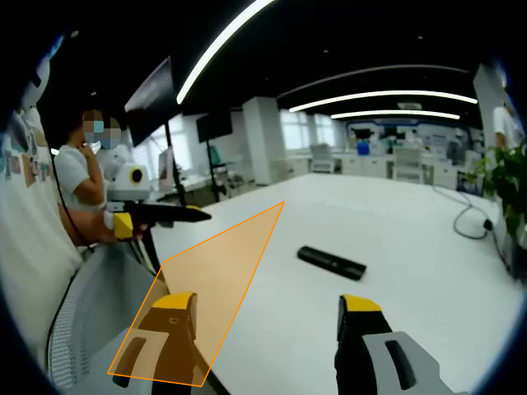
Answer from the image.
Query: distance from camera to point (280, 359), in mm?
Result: approx. 157 millimeters
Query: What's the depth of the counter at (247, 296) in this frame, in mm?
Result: approx. 278 millimeters
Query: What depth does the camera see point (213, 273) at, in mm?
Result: approx. 350 millimeters
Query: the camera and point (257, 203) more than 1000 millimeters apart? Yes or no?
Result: no
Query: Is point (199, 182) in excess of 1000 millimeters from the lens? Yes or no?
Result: yes
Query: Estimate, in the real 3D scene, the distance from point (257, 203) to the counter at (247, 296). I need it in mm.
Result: approx. 546 millimeters
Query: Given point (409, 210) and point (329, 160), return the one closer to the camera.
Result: point (409, 210)
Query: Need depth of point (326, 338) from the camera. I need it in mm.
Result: approx. 174 millimeters
